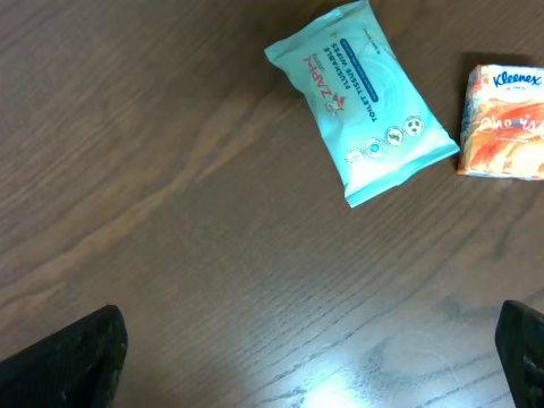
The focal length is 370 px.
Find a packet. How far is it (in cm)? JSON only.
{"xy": [513, 92], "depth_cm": 23.9}
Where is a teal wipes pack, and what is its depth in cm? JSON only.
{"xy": [384, 136], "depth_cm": 25.1}
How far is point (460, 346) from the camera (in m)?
0.268
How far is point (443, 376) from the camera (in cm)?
26.8
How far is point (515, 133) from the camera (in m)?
0.238
